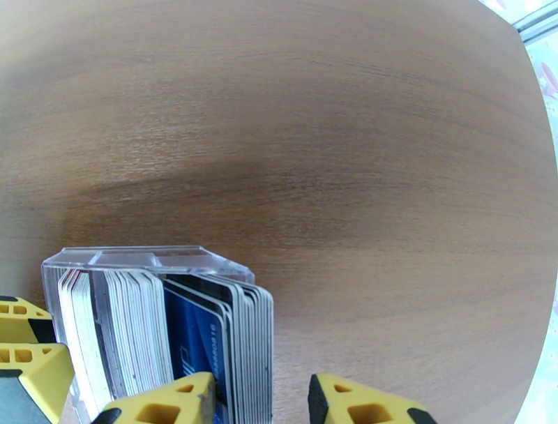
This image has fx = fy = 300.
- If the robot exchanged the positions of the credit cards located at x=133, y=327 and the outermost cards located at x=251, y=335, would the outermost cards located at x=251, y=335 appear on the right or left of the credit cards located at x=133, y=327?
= left
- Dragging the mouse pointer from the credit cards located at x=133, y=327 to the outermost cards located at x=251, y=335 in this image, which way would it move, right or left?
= right
